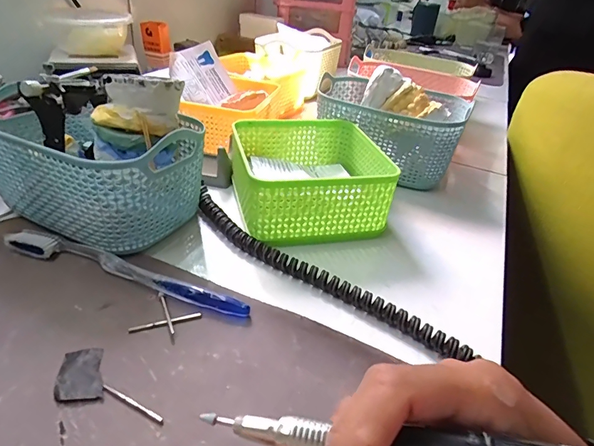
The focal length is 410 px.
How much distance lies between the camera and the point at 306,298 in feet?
0.99

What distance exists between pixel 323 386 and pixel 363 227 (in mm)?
157

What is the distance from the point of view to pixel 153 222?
12.07 inches

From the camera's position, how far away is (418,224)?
1.293 feet

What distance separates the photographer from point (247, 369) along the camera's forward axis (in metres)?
0.24

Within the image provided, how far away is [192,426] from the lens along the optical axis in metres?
0.21

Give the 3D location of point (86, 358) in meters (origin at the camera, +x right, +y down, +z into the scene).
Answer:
(-0.120, 0.077, 0.231)

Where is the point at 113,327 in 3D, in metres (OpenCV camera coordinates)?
(-0.114, 0.065, 0.253)

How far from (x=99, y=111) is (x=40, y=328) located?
0.15 metres

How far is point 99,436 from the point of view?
198 millimetres

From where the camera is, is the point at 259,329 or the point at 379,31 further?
the point at 379,31

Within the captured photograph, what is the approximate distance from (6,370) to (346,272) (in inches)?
8.97

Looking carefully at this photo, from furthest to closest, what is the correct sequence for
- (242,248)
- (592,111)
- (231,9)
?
(231,9) > (592,111) > (242,248)

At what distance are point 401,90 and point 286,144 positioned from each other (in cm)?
13.0

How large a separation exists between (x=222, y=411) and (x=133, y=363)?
6.1 cm

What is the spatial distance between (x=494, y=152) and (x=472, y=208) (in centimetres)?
18.7

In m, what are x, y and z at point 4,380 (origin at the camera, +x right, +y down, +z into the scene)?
(-0.156, 0.084, 0.217)

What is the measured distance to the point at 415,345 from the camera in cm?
26.9

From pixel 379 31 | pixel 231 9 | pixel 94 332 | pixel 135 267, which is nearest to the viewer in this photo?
pixel 94 332

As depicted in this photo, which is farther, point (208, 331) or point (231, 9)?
point (231, 9)

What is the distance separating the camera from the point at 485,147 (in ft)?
1.93

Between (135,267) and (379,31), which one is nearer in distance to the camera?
(135,267)

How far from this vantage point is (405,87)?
41.5 cm
